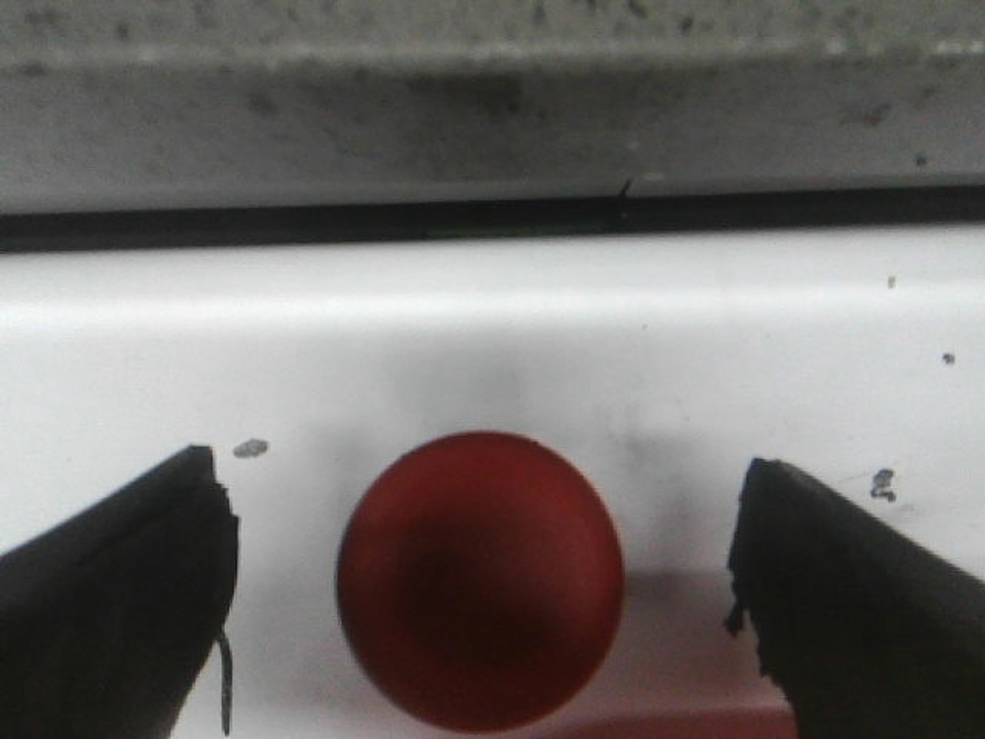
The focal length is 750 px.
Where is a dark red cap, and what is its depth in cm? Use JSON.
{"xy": [479, 578], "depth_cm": 11.0}
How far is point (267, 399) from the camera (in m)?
0.183
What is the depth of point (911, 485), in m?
0.181
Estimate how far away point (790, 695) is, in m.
0.093
